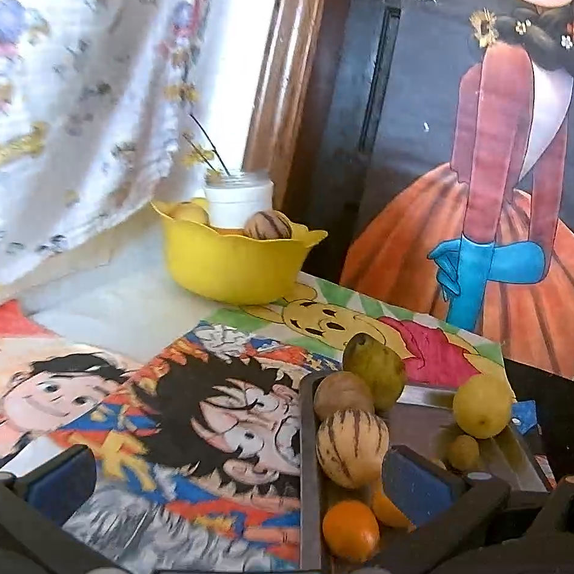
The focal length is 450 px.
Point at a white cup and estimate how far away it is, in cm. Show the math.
Pixel: (233, 197)
Edges: (207, 206), (273, 194)
Apparent size = sqrt((273 - 207)^2 + (206 - 194)^2) = 67 px
Actual size: about 7.7 cm
Depth = focal length * actual size / apparent size = 450 * 7.7 / 67 = 51.7 cm
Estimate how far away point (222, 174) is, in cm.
51.1
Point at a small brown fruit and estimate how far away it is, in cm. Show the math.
Pixel: (341, 391)
Edges: (314, 398), (369, 390)
Apparent size = sqrt((369 - 314)^2 + (398 - 390)^2) = 56 px
Actual size: about 4.2 cm
Depth = focal length * actual size / apparent size = 450 * 4.2 / 56 = 33.8 cm
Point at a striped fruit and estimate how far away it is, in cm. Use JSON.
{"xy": [354, 437], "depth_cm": 26.7}
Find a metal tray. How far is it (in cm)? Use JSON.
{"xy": [422, 418], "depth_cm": 37.4}
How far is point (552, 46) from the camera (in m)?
0.58
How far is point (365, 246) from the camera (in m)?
0.85
